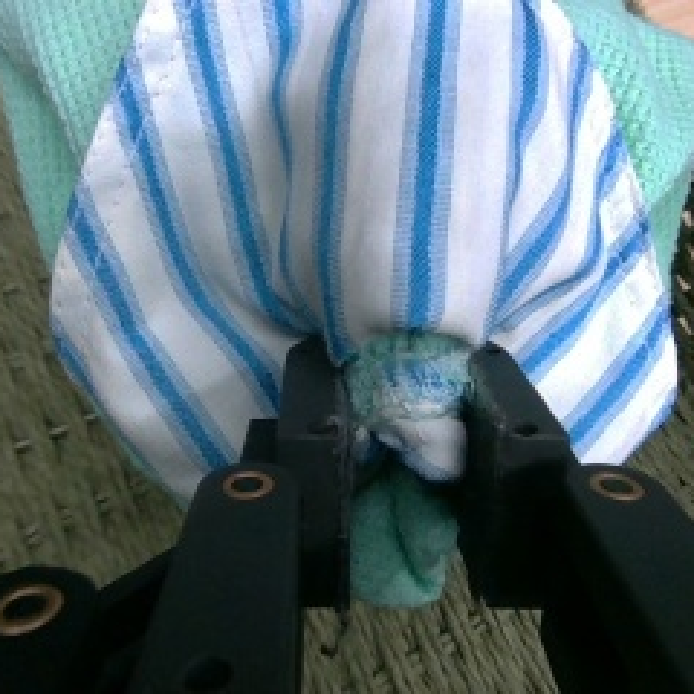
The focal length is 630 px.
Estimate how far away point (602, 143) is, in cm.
9.7
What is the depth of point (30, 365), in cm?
19.0
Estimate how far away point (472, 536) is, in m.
0.08
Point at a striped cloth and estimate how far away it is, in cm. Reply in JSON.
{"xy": [362, 186], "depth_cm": 8.2}
